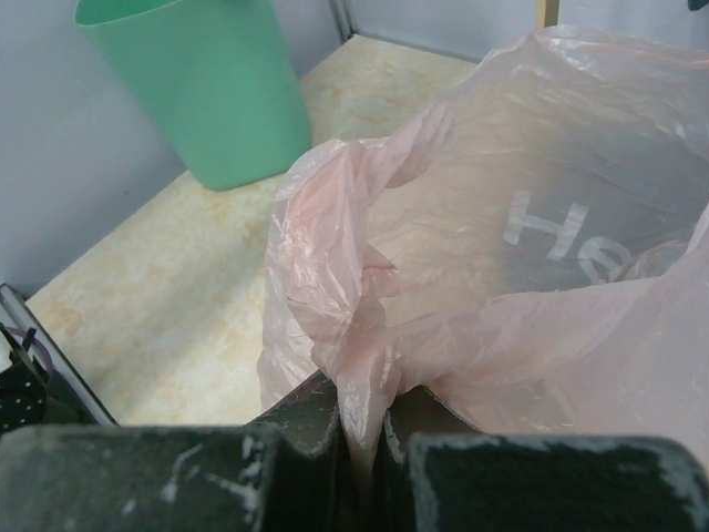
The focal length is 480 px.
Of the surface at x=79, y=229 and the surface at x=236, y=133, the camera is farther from the surface at x=79, y=229.
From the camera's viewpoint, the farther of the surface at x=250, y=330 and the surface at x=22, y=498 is the surface at x=250, y=330.
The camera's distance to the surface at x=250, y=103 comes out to 23.7 inches.
